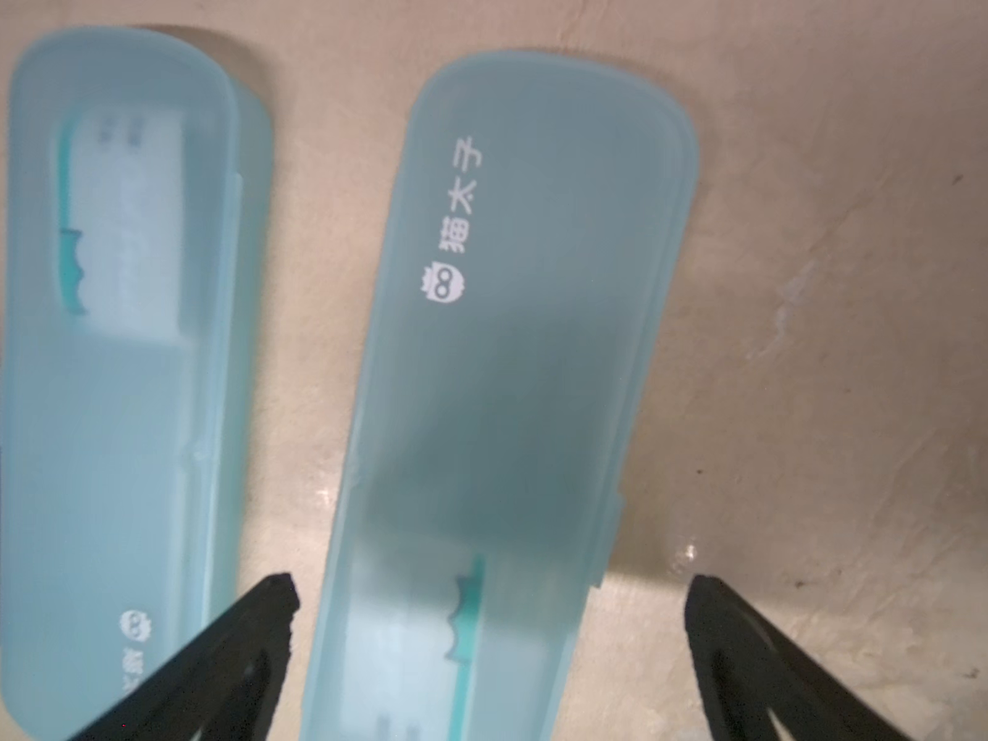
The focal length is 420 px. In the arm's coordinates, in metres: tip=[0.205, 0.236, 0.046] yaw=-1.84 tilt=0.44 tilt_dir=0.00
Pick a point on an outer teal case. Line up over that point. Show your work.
Outer teal case: pixel (548, 150)
Spot straight below the gripper: (506, 540)
Error right in the image ~ 0.011 m
Error up in the image ~ 0.108 m
Image right, in the arm's axes = (cos(yaw), sin(yaw)) = (cos(-1.84), sin(-1.84)) = (-0.266, -0.964)
Image up, in the arm's axes = (-sin(yaw), cos(yaw)) = (0.964, -0.266)
Move = error right * image right + error up * image up = 0.011 * (-0.266, -0.964) + 0.108 * (0.964, -0.266) = (0.101, -0.039) m
Target = tip + move = (0.205, 0.236) + (0.101, -0.039) = (0.306, 0.197) m
Distance to move = sqrt(0.101**2 + (-0.039)**2) = 0.108 m
Lined up before the move (within 0.02 m)? 0.108 >= 0.02, so no
